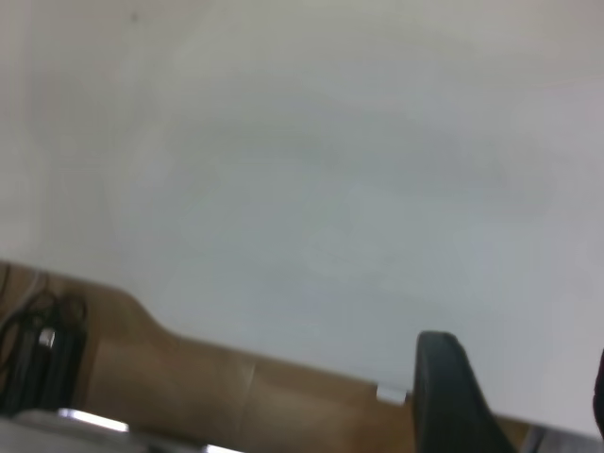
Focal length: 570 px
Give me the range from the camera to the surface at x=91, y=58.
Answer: 0.515 m.
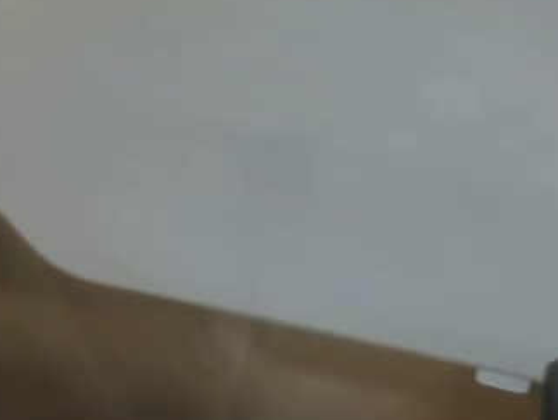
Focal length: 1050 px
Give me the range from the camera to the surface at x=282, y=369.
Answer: 1.416 m.
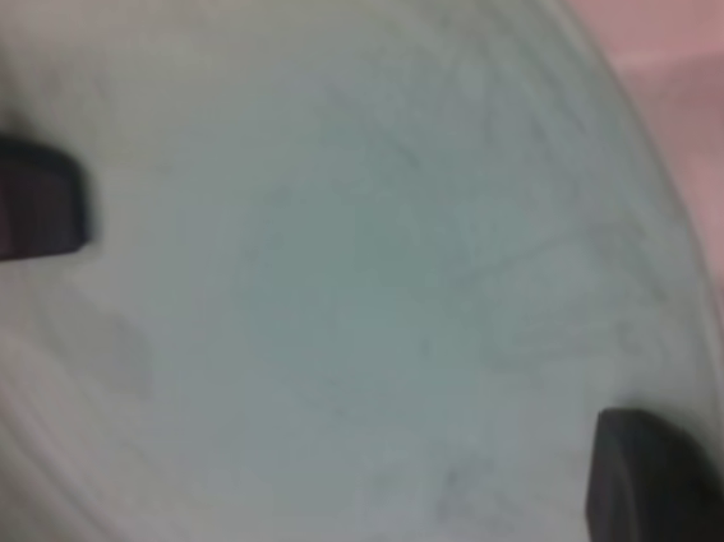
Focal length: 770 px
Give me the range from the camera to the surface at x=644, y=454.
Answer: 0.107 m.
